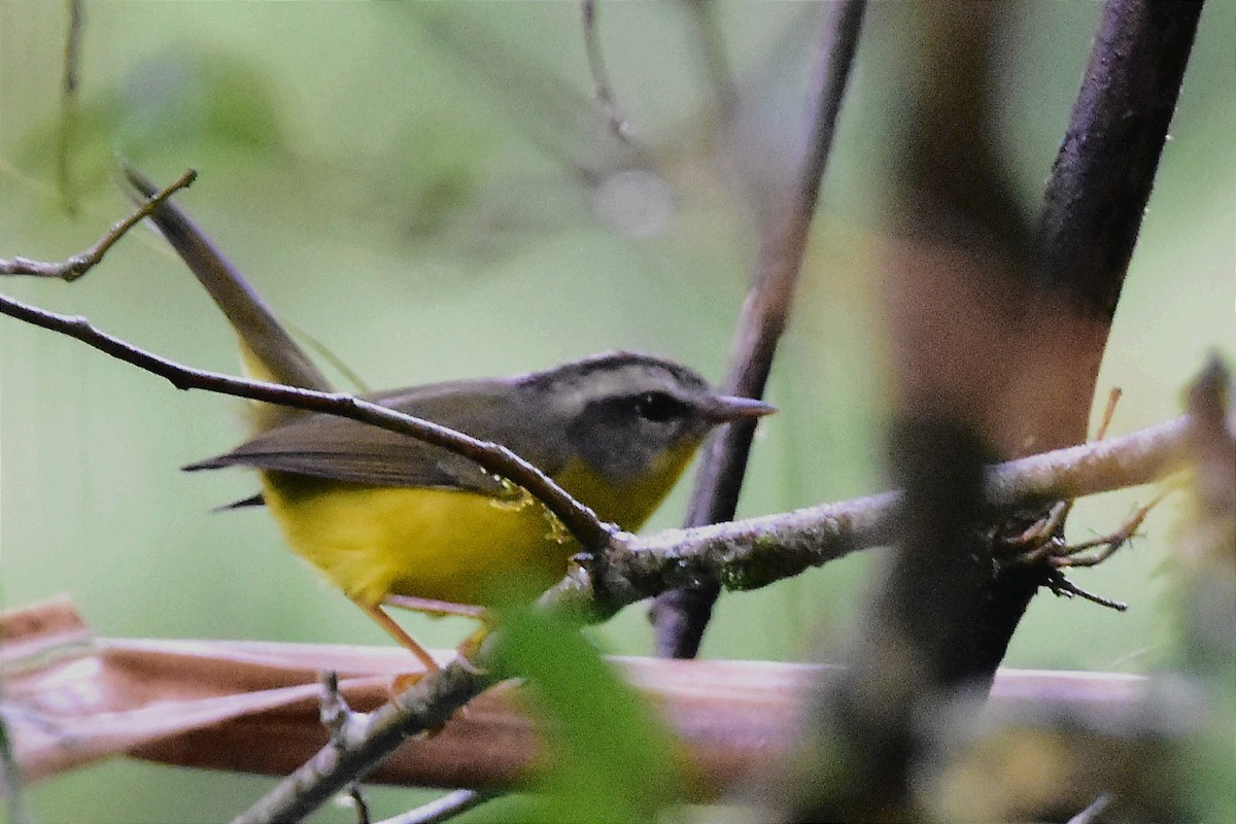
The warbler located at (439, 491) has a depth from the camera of 11.6 inches.
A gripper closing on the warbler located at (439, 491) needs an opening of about 1.9 inches.
